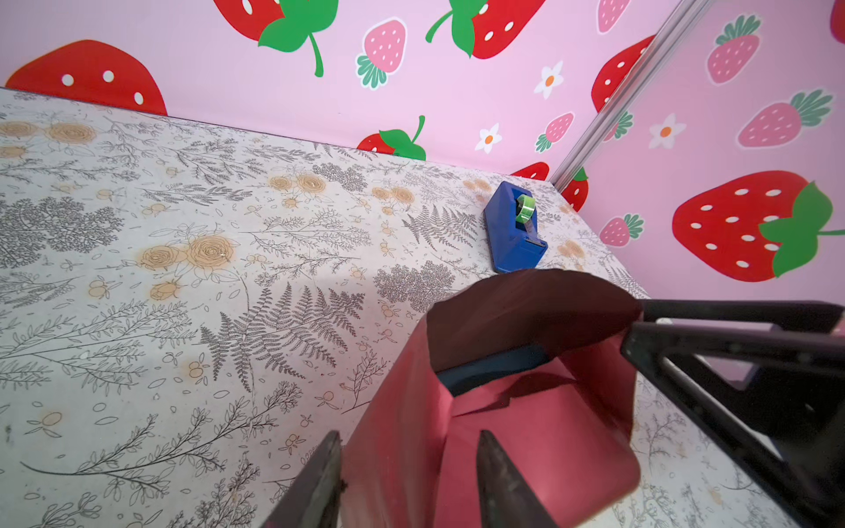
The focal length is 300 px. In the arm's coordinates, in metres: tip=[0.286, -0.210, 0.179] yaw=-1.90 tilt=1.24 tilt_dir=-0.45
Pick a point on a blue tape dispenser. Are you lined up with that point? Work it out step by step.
Blue tape dispenser: at (517, 248)
Going straight down, the gripper lands at: (327, 521)
Offset right in the picture ≈ 0.211 m
Offset up in the picture ≈ 0.292 m
Picture right, in the arm's axes = (cos(yaw), sin(yaw)) = (cos(-1.90), sin(-1.90)) = (-0.323, -0.946)
Picture up, in the arm's axes = (-sin(yaw), cos(yaw)) = (0.946, -0.323)
Move = offset right · picture right + offset up · picture up = 0.211 · (-0.323, -0.946) + 0.292 · (0.946, -0.323) = (0.208, -0.294) m
New position = tip + move = (0.286, -0.210) + (0.208, -0.294) = (0.494, -0.504) m
Length of the move = √(0.208² + (-0.294)²) = 0.360 m
Lined up (within 0.02 m)? 0.360 ≥ 0.02, so no
